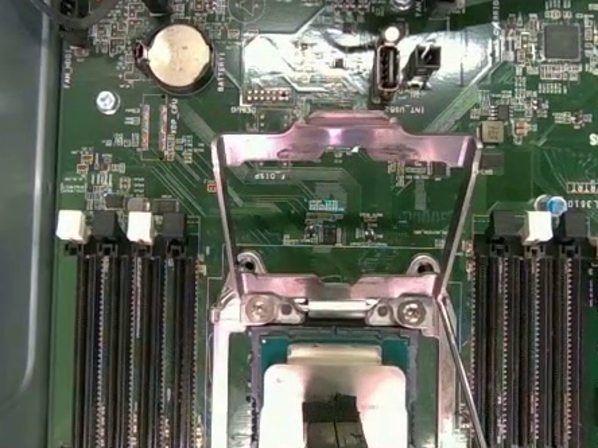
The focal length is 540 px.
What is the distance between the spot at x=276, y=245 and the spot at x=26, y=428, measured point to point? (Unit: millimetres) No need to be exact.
~93 millimetres
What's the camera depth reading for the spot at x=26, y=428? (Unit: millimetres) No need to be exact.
~162 millimetres
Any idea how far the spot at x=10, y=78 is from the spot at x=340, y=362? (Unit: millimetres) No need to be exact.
~126 millimetres
